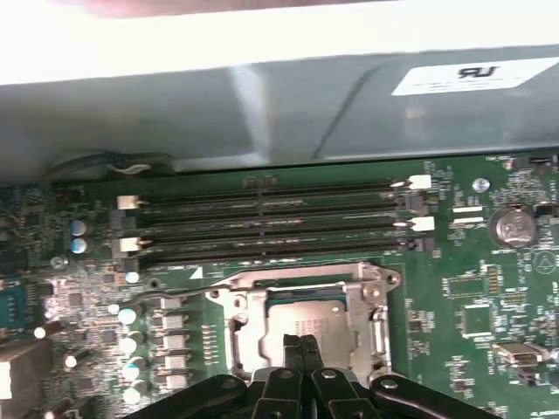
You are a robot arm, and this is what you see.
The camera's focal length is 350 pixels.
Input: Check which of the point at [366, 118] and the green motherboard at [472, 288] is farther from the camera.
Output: the green motherboard at [472, 288]
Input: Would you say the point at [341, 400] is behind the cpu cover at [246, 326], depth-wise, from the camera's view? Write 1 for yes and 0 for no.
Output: 0
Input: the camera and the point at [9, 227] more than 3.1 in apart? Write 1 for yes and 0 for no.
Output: 1
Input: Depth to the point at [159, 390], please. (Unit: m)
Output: 0.182 m
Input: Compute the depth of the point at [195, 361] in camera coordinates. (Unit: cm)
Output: 18.3 cm
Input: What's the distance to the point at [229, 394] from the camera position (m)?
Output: 0.100 m
